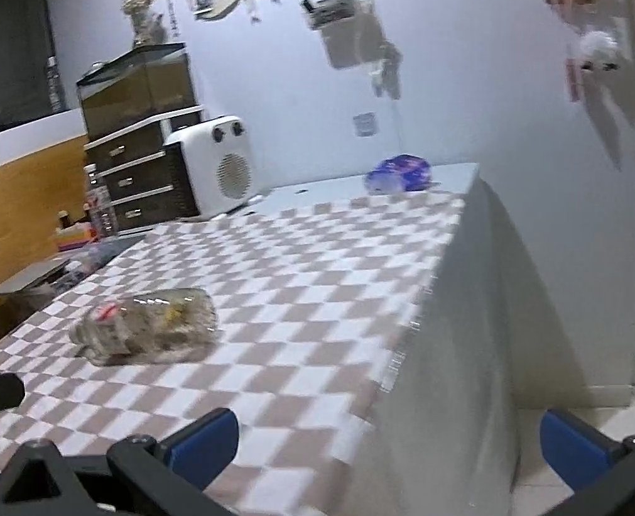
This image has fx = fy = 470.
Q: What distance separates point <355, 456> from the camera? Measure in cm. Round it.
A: 28 cm
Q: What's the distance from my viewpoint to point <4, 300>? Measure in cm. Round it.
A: 120 cm
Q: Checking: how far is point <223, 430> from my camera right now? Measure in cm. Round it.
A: 12 cm
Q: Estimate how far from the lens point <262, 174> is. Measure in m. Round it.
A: 1.32 m
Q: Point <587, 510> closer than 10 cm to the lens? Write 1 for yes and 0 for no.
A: 1
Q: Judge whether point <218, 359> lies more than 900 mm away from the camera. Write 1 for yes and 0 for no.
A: 0
